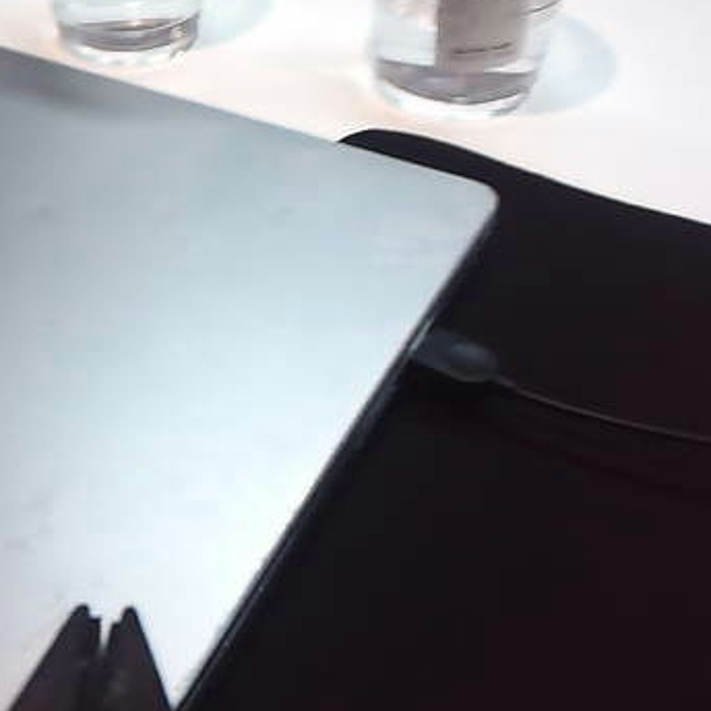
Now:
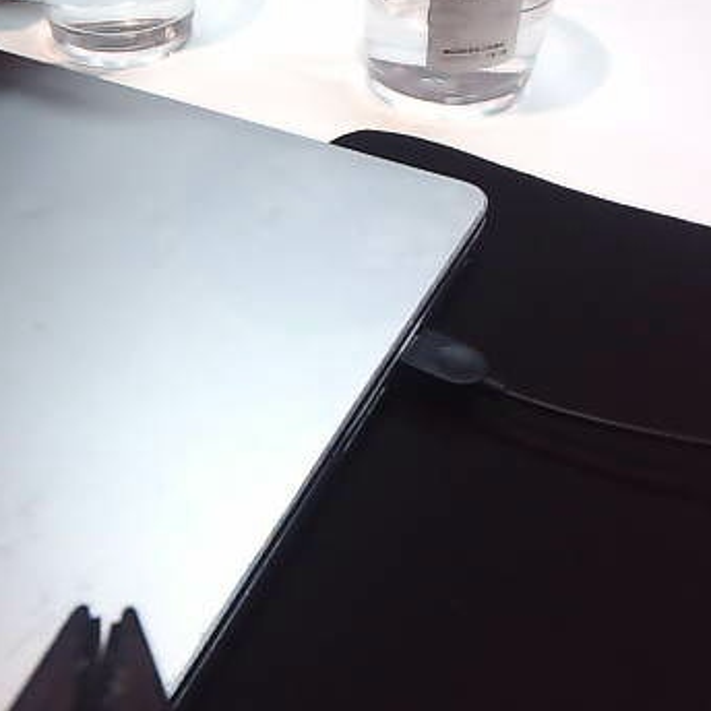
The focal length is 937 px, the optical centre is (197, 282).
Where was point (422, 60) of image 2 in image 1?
[430, 60]
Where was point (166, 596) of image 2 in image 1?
[179, 594]
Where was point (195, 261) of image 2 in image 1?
[205, 259]
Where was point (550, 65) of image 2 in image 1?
[558, 65]
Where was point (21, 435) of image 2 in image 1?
[33, 430]
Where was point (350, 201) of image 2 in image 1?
[359, 200]
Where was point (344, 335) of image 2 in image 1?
[354, 333]
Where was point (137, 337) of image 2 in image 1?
[148, 334]
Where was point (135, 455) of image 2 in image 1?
[147, 451]
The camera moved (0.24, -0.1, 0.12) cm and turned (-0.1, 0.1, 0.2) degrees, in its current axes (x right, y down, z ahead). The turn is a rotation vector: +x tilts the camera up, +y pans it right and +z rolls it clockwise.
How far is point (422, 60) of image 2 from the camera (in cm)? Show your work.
In image 1: (430, 60)
Lens distortion: small
Corrected for the turn = (430, 60) rotated by (0.1, -0.1, -0.2) degrees = (428, 58)
Disparity in x = 428 - 422 = 6 px, too small to triangulate
Estimated depth ~ 35.0 cm
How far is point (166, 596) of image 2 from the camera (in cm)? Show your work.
In image 1: (179, 594)
Lens distortion: small
Corrected for the turn = (179, 594) rotated by (0.1, -0.1, -0.2) degrees = (178, 592)
Disparity in x = 178 - 166 = 12 px
Pixels from centre = 178 - 197 = -19 px
Depth = (focal length * move right - pixels from centre * move ahead) / disparity = (937 * 0.24 - (-19) * 0.12) / 12 = (224.88 - (-2.28)) / 12 = 227.16 / 12 = 18.9 cm
